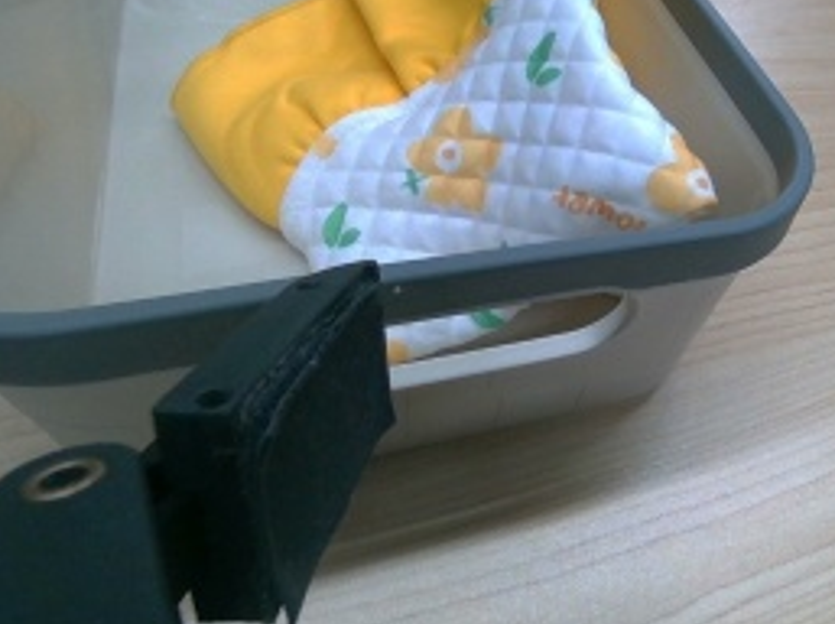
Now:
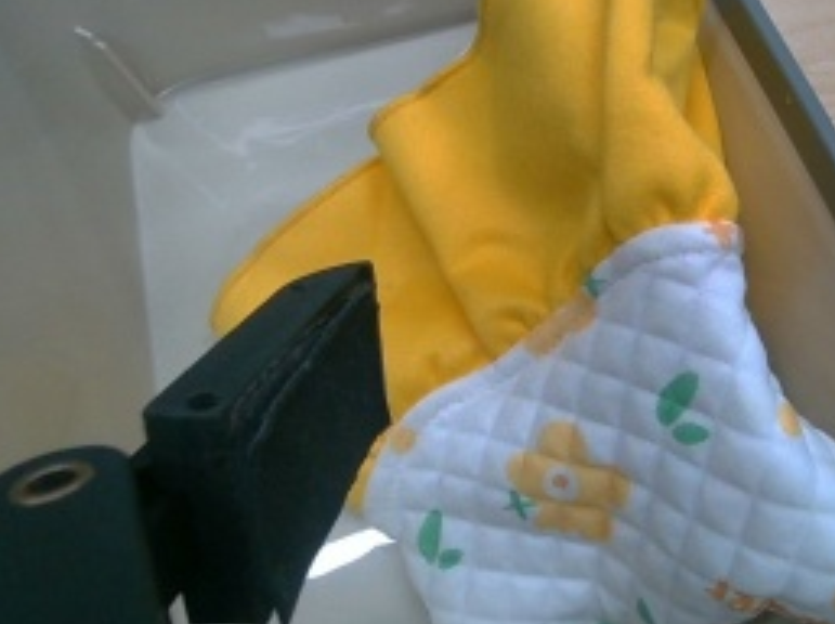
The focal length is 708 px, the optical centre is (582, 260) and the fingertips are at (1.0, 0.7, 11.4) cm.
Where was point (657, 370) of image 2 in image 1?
[528, 42]
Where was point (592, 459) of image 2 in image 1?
[476, 132]
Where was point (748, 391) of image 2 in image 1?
[589, 33]
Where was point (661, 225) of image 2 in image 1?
out of view
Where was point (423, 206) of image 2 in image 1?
[368, 0]
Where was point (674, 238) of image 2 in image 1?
out of view
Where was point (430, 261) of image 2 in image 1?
[369, 43]
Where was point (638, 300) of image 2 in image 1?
[519, 3]
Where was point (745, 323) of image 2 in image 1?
[590, 6]
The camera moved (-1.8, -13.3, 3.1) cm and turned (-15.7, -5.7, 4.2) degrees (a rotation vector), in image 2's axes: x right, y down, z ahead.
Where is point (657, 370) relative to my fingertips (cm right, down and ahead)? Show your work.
In image 1: (528, 42)
Lens distortion: small
Without the rotation = (528, 42) rotated by (15.7, 5.7, -4.2) degrees = (571, -192)
Disparity in y = -192 - 370 = -562 px
Pixels from centre = -192 - 260 = -452 px
Depth = (focal length * move down - pixels from centre * move ahead) / disparity = (708 * (-13.3) - (-452) * 3.1) / (-562) = (-9416.4 - (-1401.2)) / (-562) = -8015.2 / (-562) = 14.3 cm
Right of the camera = (x - centre x) * depth / focal length = (657 - 582) * 14.3 / 708 = 1.5 cm
Down from the camera = (y - centre y) * depth / focal length = (370 - 260) * 14.3 / 708 = 2.2 cm
From the fingertips = (right, down, depth) - fingertips = (1.5, 2.2, 14.3) - (1.0, 0.7, 11.4) = (0.5, 1.5, 2.9) cm
If I closed now, would that point be between the fingertips? no
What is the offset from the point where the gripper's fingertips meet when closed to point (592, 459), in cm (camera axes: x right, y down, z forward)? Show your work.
In image 1: (476, 132)
Lens distortion: small
Without the rotation = (476, 132) rotated by (15.7, 5.7, -4.2) degrees = (524, -75)
Disparity in y = -75 - 459 = -534 px
Pixels from centre = -75 - 260 = -335 px
Depth = (focal length * move down - pixels from centre * move ahead) / disparity = (708 * (-13.3) - (-335) * 3.1) / (-534) = (-9416.4 - (-1038.5)) / (-534) = -8377.9 / (-534) = 15.7 cm
Right of the camera = (x - centre x) * depth / focal length = (592 - 582) * 15.7 / 708 = 0.2 cm
Down from the camera = (y - centre y) * depth / focal length = (459 - 260) * 15.7 / 708 = 4.4 cm
From the fingertips = (right, down, depth) - fingertips = (0.2, 4.4, 15.7) - (1.0, 0.7, 11.4) = (-0.8, 3.7, 4.3) cm
If I closed now, would that point be between the fingertips? no
